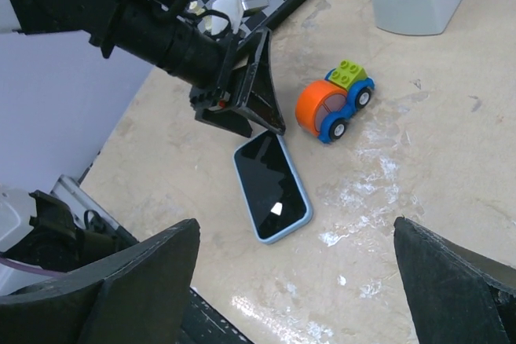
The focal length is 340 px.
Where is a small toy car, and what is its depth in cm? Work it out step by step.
Pixel: (338, 95)
Edges: (308, 131), (359, 66)
Size in pixels = √((359 − 308)² + (131 − 66)²) = 83 px
Real size ≈ 9.5 cm
Distance = focal length × real size ÷ size in pixels = 340 × 9.5 ÷ 83 = 38.9 cm
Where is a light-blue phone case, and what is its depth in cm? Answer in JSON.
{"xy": [282, 234], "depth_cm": 39.6}
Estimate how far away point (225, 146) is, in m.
0.51
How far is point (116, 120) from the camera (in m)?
0.74
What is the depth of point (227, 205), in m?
0.47
